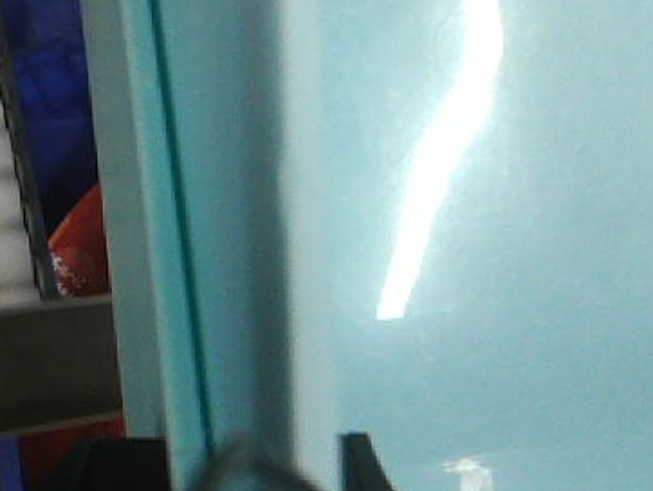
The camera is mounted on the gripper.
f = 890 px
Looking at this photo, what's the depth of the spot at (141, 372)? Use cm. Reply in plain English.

The distance from the camera to the spot at (141, 372) is 12.3 centimetres.

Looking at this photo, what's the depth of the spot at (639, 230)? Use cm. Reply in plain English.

The distance from the camera to the spot at (639, 230) is 20.1 centimetres.

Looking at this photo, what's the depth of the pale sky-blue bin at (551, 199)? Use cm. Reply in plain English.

The distance from the camera to the pale sky-blue bin at (551, 199) is 18.6 centimetres.

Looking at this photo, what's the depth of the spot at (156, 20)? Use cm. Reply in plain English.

The distance from the camera to the spot at (156, 20) is 9.5 centimetres.

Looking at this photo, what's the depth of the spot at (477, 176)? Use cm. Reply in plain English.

The distance from the camera to the spot at (477, 176) is 17.4 centimetres.

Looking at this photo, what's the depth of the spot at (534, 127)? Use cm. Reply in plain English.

The distance from the camera to the spot at (534, 127) is 18.1 centimetres.

